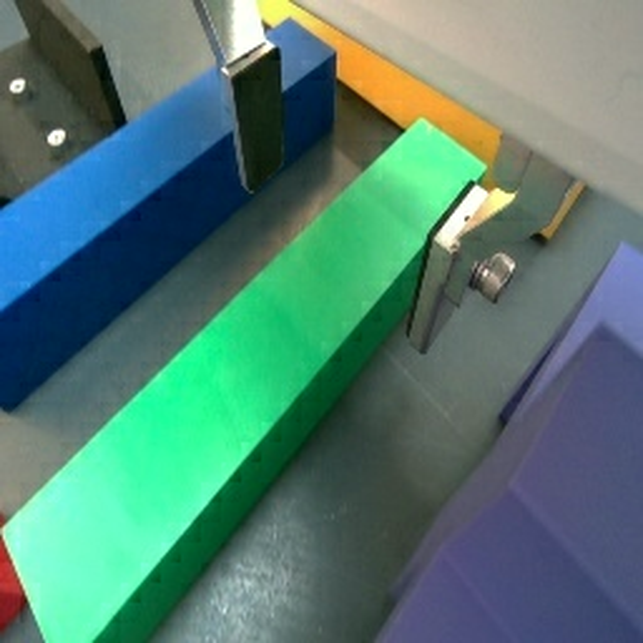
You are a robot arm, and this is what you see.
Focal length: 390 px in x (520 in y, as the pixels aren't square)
Give me the depth of the spot at (111, 604). Measure in centimetres.
~10.2 cm.
Compared with the spot at (450, 573), is the spot at (362, 259) closer to the camera?
Nope.
How distant is the spot at (99, 28) from the spot at (362, 259), in centimetres?
~26.1 cm.
